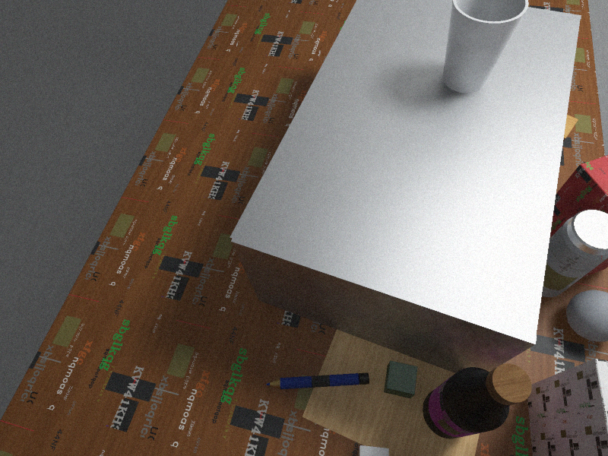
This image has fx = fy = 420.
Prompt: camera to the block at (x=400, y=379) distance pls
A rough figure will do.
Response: Approx. 529 millimeters.

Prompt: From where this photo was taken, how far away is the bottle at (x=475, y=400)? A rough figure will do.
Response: Approx. 383 millimeters.

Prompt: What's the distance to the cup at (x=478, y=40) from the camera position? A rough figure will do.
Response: Approx. 469 millimeters.

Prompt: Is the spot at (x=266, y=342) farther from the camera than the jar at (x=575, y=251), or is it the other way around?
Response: The spot at (x=266, y=342).

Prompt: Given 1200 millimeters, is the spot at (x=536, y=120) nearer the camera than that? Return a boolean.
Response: True

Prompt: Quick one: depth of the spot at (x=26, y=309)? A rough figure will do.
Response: Approx. 1541 millimeters.

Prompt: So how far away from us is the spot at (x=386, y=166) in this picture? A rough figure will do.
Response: Approx. 497 millimeters.

